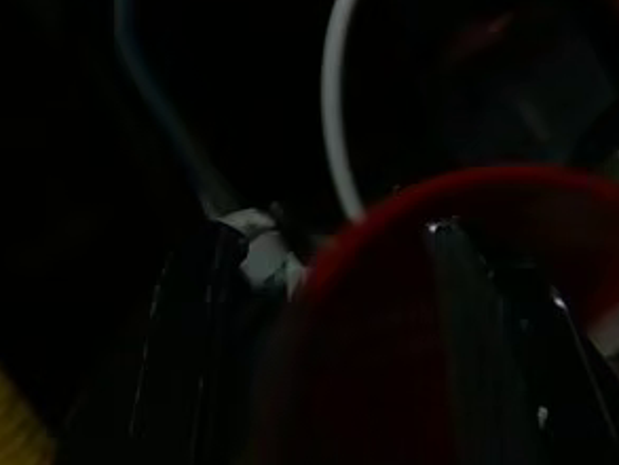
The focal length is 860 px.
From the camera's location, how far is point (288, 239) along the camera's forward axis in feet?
1.655

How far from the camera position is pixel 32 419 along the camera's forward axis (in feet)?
1.516

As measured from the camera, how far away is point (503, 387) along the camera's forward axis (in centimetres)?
8.0

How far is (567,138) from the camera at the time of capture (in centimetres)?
64.5

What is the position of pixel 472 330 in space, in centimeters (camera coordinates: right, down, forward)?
(1.7, 1.0, 9.1)

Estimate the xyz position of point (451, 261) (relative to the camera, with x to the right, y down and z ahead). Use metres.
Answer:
(0.017, 0.003, 0.103)

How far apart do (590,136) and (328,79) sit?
26.6cm

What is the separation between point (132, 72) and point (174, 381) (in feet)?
1.485

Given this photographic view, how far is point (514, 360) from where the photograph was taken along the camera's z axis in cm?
8.0

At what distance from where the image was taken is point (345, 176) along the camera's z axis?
49.8 centimetres

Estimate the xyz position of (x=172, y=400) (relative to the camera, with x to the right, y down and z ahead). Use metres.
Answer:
(-0.012, 0.014, 0.074)

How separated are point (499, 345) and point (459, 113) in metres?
0.559

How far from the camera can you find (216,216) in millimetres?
532

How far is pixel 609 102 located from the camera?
67.0cm

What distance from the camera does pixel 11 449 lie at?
45.3 cm
